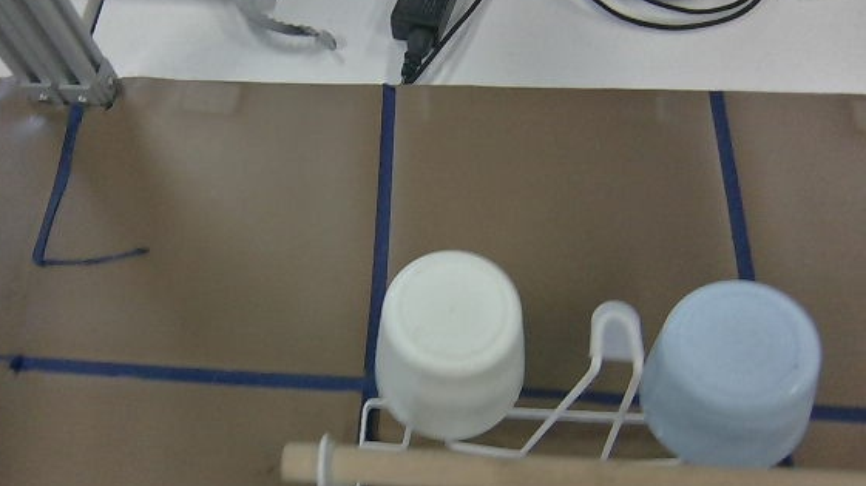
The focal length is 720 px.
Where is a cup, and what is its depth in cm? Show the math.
Position in the image: (449, 351)
Edges: (377, 344), (522, 344)
Size in pixels = 522 - 377 = 145 px
Actual size ≈ 6.0 cm
Distance from the camera = focal length * actual size / size in pixels = 720 * 6.0 / 145 = 29.8 cm
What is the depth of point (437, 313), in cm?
29.4
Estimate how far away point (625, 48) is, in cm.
63.3
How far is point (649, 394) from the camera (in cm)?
32.1
